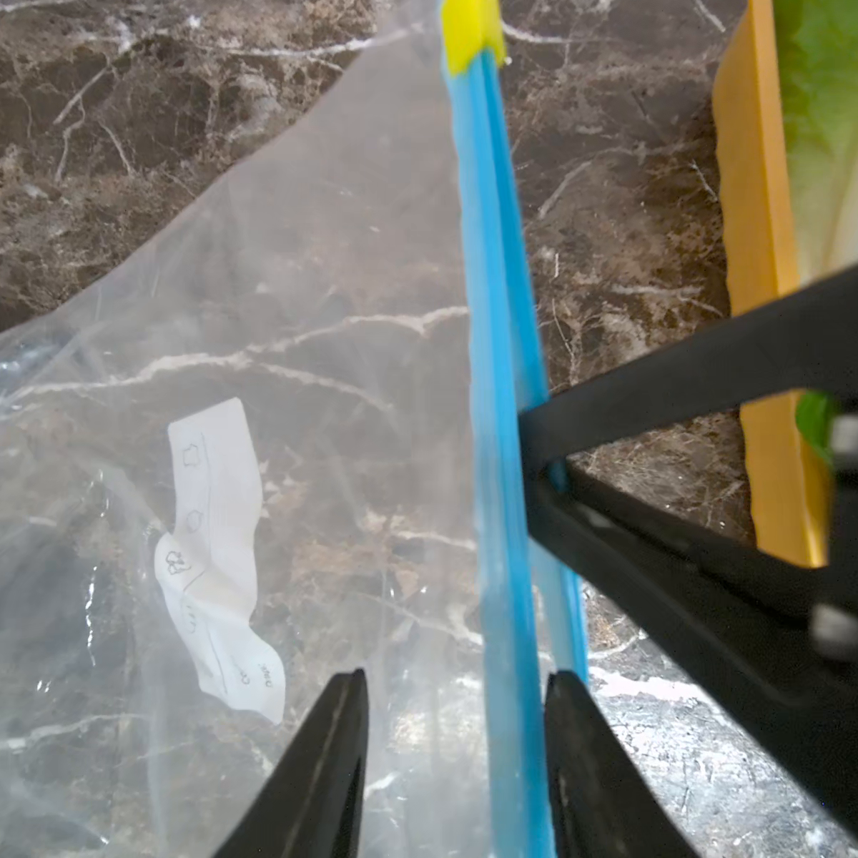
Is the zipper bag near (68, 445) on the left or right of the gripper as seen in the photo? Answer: left
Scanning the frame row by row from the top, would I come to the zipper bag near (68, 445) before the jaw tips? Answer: yes
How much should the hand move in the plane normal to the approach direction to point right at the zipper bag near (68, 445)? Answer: 21.2 cm left / 4.0 cm down
